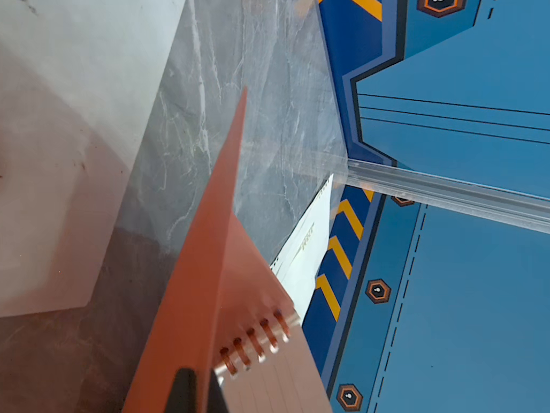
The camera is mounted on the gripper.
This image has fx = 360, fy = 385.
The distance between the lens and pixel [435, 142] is 67.9 cm.
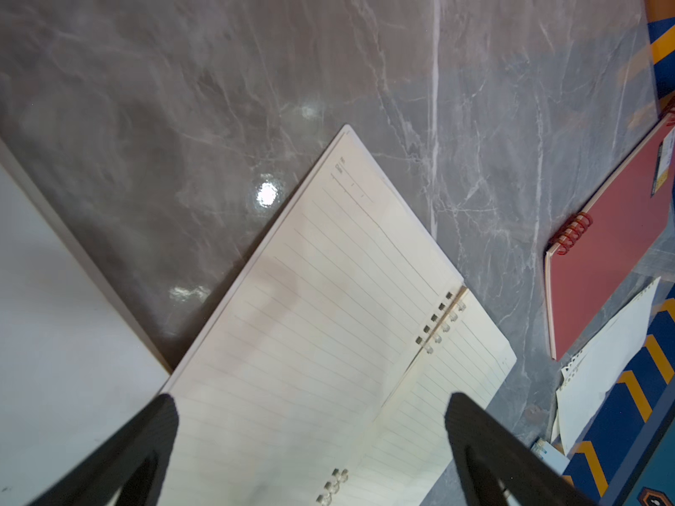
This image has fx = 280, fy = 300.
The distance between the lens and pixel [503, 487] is 8.4 cm.
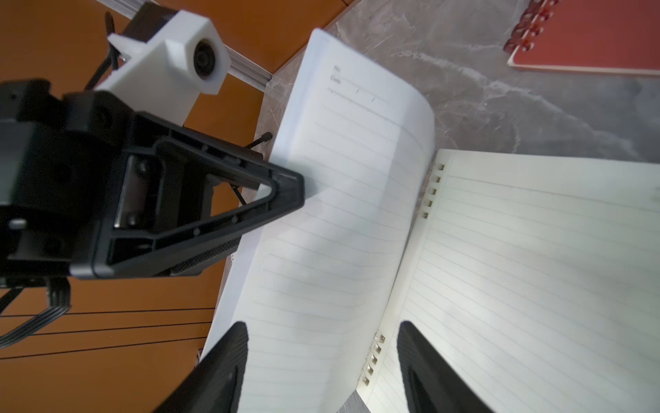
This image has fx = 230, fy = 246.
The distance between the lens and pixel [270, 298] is 12.2 cm.
